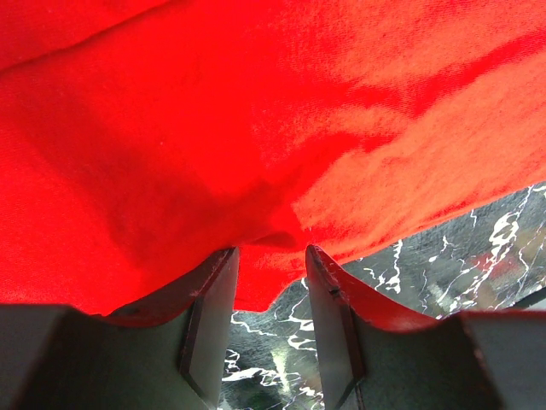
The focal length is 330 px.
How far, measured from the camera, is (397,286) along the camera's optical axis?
23.8 centimetres

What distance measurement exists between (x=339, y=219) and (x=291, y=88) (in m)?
0.069

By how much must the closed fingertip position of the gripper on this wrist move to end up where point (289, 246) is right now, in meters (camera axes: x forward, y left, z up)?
(0.007, -0.009, 0.001)

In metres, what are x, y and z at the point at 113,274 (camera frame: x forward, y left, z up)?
(0.138, 0.067, -0.028)

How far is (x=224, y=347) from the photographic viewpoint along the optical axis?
0.118 m

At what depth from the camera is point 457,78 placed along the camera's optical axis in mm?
135

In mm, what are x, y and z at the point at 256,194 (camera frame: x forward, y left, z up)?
(135, 7, 6)

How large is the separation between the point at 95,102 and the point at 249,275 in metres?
0.099

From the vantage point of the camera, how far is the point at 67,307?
36 millimetres

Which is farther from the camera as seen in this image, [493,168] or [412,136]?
[493,168]

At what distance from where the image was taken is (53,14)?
8.0 centimetres

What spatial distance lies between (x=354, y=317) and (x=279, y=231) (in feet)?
0.266

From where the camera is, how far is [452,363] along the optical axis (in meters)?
0.033

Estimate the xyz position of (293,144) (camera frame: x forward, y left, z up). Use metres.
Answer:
(0.127, -0.007, 0.024)

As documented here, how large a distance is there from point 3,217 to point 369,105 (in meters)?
0.134

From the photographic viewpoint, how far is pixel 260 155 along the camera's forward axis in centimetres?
12.5

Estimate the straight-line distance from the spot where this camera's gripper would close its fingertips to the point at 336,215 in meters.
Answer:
0.036

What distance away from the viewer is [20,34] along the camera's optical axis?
80 millimetres

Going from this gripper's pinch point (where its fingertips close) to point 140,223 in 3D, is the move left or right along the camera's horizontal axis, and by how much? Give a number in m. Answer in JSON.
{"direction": "left", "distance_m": 0.050}

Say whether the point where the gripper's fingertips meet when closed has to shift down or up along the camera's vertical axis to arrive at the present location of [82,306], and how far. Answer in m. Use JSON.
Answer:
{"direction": "down", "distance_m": 0.023}

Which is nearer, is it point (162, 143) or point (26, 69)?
point (26, 69)

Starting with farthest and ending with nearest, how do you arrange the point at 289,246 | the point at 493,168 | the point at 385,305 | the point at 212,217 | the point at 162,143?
the point at 493,168, the point at 289,246, the point at 212,217, the point at 162,143, the point at 385,305

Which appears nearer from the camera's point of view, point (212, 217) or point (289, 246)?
point (212, 217)

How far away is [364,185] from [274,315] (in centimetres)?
10.1

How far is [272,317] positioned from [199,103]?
0.142 m

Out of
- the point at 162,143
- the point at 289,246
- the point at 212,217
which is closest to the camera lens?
the point at 162,143

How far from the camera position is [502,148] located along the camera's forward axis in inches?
6.68
